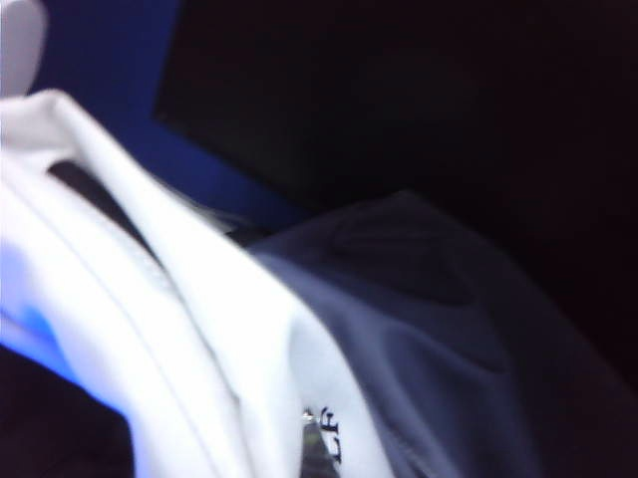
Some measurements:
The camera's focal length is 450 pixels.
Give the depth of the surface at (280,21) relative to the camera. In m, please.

0.340 metres

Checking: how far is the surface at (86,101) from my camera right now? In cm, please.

60.5 centimetres

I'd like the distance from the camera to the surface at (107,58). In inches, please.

22.4 inches

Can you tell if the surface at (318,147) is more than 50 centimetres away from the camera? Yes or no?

no

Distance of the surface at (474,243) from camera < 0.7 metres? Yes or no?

yes

